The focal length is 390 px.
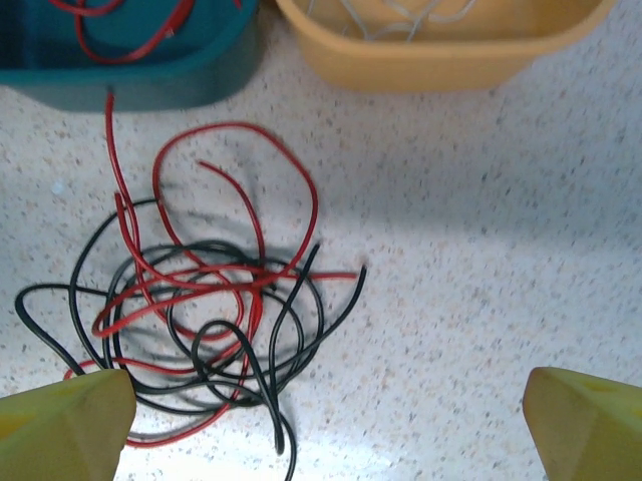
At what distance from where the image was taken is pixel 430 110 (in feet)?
0.774

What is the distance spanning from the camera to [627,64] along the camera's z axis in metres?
0.239

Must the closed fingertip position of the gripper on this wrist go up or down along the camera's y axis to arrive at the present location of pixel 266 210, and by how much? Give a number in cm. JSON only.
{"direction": "up", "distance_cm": 5.4}

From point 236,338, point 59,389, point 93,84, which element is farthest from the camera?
point 236,338

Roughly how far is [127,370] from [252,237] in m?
0.100

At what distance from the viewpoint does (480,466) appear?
220 millimetres

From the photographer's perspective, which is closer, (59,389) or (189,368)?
(59,389)

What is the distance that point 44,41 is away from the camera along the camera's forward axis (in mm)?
234

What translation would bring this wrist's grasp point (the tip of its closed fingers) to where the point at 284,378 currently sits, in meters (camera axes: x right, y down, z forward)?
(-0.023, 0.040, 0.127)

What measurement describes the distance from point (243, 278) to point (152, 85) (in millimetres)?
109

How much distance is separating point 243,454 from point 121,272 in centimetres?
12.4

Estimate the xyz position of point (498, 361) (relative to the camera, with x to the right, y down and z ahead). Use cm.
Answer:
(10.1, 6.7, 22.4)

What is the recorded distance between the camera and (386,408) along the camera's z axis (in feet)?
0.729

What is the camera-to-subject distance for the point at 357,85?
0.728 ft

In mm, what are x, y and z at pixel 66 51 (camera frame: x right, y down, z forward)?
(-154, -116, 234)

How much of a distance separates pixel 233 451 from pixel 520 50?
9.81 inches

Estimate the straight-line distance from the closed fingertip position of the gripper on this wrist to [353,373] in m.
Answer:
0.137

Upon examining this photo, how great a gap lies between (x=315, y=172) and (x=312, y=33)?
79 mm

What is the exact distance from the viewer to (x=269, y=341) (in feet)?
0.737

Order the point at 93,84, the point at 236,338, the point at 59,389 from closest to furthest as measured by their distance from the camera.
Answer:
the point at 59,389
the point at 93,84
the point at 236,338

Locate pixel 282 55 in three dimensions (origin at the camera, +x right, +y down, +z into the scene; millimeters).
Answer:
(-24, -115, 238)

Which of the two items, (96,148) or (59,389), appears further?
(96,148)

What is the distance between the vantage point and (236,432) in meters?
0.220

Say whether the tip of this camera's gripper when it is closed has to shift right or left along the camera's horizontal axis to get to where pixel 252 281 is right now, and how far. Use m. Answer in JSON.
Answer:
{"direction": "left", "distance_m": 0.042}

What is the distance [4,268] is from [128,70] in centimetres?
14.8

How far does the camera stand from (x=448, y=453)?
220 mm
